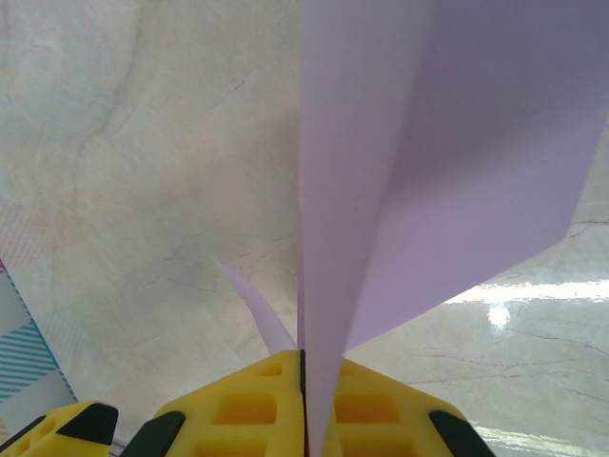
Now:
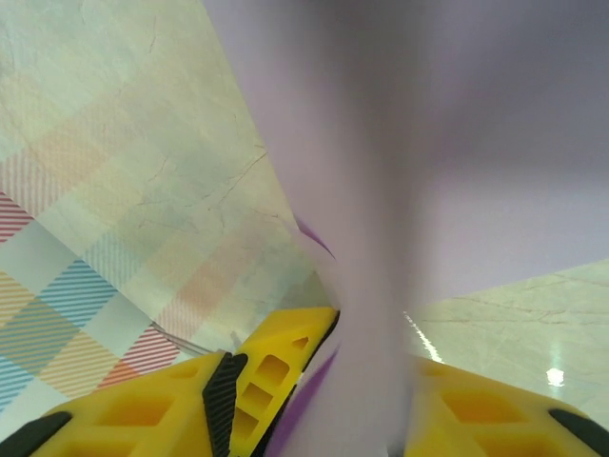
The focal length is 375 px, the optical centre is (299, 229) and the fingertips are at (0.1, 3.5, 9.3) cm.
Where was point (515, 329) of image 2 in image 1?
[482, 386]
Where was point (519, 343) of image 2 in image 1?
[484, 401]
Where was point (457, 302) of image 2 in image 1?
[437, 360]
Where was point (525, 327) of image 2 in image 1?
[490, 384]
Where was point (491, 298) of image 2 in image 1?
[466, 354]
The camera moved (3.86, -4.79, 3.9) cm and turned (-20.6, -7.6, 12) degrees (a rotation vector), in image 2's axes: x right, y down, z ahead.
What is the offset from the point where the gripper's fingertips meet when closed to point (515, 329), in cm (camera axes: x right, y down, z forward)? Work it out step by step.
Same point in image 1: (482, 386)
Lens distortion: small
With the camera's turn undone = (482, 386) rotated by (20.6, 7.6, -12) degrees = (550, 204)
Shift in y = 204 - 329 = -125 px
Pixels from centre = 204 - 229 = -25 px
Depth = (focal length * move down - pixels from centre * move ahead) / shift = (375 * (-4.79) - (-25) * 3.9) / (-125) = (-1796.25 - (-97.5)) / (-125) = -1698.75 / (-125) = 13.6 cm
Right of the camera = (x - centre x) * depth / focal length = (515 - 299) * 13.6 / 375 = 7.8 cm
Down from the camera = (y - centre y) * depth / focal length = (329 - 229) * 13.6 / 375 = 3.6 cm
From the fingertips = (right, down, depth) - fingertips = (7.8, 3.6, 13.6) - (0.1, 3.5, 9.3) = (7.7, 0.1, 4.3) cm
Between the fingers? no
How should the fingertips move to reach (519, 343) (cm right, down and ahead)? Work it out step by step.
Same point in image 1: (484, 401)
Lens distortion: small
With the camera's turn undone = (484, 401) rotated by (20.6, 7.6, -12) degrees = (552, 217)
Shift in y = 217 - 343 = -126 px
Pixels from centre = 217 - 229 = -12 px
Depth = (focal length * move down - pixels from centre * move ahead) / shift = (375 * (-4.79) - (-12) * 3.9) / (-126) = (-1796.25 - (-46.8)) / (-126) = -1749.45 / (-126) = 13.9 cm
Right of the camera = (x - centre x) * depth / focal length = (519 - 299) * 13.9 / 375 = 8.2 cm
Down from the camera = (y - centre y) * depth / focal length = (343 - 229) * 13.9 / 375 = 4.2 cm
From the fingertips = (right, down, depth) - fingertips = (8.2, 4.2, 13.9) - (0.1, 3.5, 9.3) = (8.1, 0.7, 4.6) cm
Between the fingers? no
